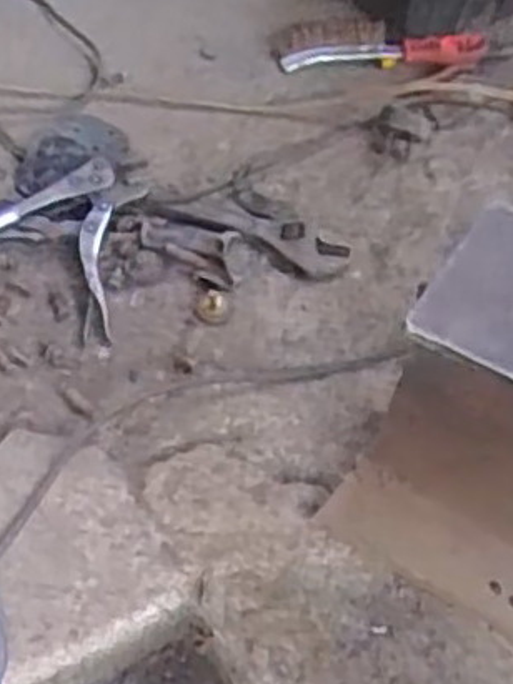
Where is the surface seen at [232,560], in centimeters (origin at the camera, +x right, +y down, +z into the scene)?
(-1.7, 15.6, 71.4)

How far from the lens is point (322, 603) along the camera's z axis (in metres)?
0.70

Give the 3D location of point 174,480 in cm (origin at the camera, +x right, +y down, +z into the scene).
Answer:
(-6.3, 10.5, 76.0)

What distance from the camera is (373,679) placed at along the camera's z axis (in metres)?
0.67

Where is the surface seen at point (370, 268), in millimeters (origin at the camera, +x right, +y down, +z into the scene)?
(106, -68, 921)

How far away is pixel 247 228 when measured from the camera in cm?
93.5

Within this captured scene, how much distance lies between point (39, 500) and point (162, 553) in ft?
0.33

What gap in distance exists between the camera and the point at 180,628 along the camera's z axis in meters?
0.78

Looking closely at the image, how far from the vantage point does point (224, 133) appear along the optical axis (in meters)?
1.05

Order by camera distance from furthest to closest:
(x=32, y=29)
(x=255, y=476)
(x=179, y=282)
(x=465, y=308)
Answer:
(x=32, y=29)
(x=179, y=282)
(x=255, y=476)
(x=465, y=308)

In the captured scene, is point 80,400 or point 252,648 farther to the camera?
point 80,400

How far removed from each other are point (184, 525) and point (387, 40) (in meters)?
0.67

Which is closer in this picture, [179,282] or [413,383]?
[413,383]

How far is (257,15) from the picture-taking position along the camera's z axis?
3.909 feet

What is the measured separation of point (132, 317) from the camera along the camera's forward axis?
883 mm

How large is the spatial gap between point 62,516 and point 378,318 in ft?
1.09

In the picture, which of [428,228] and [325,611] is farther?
[428,228]

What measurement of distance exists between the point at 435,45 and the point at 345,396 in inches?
20.84

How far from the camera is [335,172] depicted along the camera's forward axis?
1.02m

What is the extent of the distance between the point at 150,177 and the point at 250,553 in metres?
0.40

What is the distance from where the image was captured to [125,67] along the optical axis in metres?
1.09

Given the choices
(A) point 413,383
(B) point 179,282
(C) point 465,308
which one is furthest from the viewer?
(B) point 179,282

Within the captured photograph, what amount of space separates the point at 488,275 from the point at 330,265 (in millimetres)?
360
